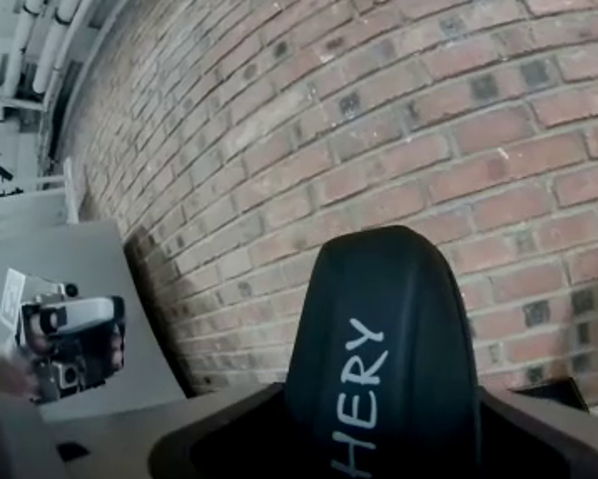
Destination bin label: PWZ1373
<question>Would you say point (207, 85) sits under 55 inches away from the camera?</question>
<answer>yes</answer>
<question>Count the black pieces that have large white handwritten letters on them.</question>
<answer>There is one black piece with large white handwritten letters.</answer>
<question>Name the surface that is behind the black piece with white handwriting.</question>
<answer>a brick wall</answer>
<question>Point (274, 70) further away than the spot at (378, 428)?</question>
<answer>yes</answer>
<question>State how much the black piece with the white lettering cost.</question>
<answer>can't tell from the photo</answer>
<question>What distance is point (289, 55) from the camera at? Round it.</question>
<answer>18 inches</answer>
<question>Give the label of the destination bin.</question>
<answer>PWZ1373</answer>
<question>What is the distance between point (456, 112) and the spot at (378, 428), measured point to point? Round it.</question>
<answer>16 inches</answer>
